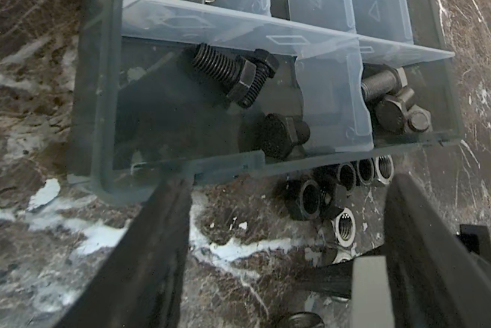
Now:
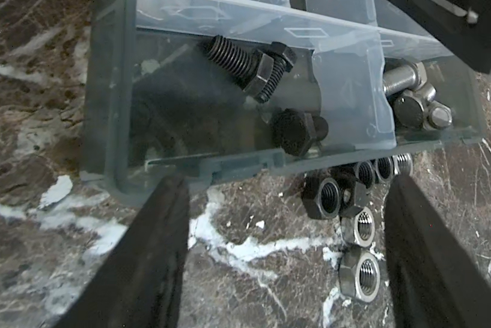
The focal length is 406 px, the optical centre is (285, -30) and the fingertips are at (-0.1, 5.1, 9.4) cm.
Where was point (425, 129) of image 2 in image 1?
[405, 132]
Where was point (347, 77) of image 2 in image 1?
[328, 82]
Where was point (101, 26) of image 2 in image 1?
[88, 35]
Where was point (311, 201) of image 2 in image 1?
[293, 203]
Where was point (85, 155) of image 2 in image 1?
[72, 159]
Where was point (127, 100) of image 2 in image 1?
[113, 106]
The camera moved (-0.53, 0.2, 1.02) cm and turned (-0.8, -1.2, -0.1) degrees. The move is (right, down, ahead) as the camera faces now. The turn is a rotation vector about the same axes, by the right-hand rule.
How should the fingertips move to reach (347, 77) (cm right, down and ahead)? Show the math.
Match in image 1: (328, 82)
Lens distortion: small, but non-square pixels can throw off triangulation
Depth by eye ≈ 25.0 cm
Right of the camera ≈ 3.8 cm
Down from the camera ≈ 6.2 cm
From the fingertips = (right, down, depth) - fingertips = (3.8, 6.2, 25.0) - (-0.1, 5.1, 9.4) = (3.9, 1.1, 15.6) cm
Would the fingertips close on that exact spot? no
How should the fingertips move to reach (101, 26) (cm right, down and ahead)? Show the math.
Match in image 1: (88, 35)
Lens distortion: small
Corrected for the turn = (88, 35) rotated by (0.8, 1.2, 0.1) degrees = (99, 28)
Parallax in x = 99 - 101 = -2 px, too small to triangulate
Depth by eye ≈ 15.9 cm
Right of the camera ≈ -7.2 cm
Down from the camera ≈ 2.0 cm
From the fingertips = (right, down, depth) - fingertips = (-7.2, 2.0, 15.9) - (-0.1, 5.1, 9.4) = (-7.1, -3.1, 6.5) cm
Would the fingertips close on that exact spot? no
